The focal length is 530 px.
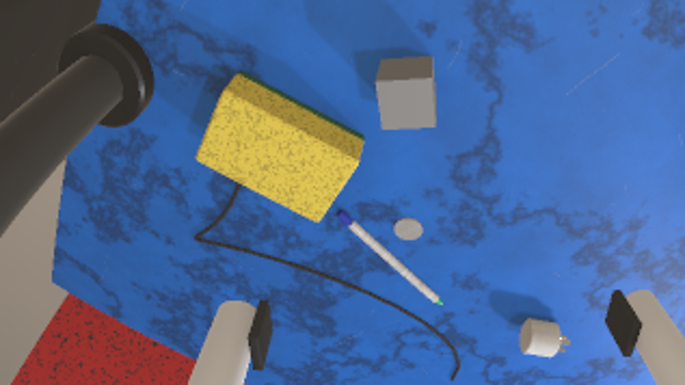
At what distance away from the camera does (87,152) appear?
473 millimetres

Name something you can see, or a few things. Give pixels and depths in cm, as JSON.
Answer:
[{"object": "coin", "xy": [407, 228], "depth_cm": 45.7}, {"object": "sponge", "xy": [279, 145], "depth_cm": 38.2}, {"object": "cube", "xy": [407, 94], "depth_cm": 33.9}, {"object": "plug", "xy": [541, 338], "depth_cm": 48.3}]

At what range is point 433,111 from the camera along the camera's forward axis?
34.4 centimetres

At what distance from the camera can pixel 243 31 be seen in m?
0.370

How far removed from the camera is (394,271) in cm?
49.6

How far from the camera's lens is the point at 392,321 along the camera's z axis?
21.39 inches

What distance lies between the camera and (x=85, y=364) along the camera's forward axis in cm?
74.6

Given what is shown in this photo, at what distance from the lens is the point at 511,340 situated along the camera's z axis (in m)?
0.537
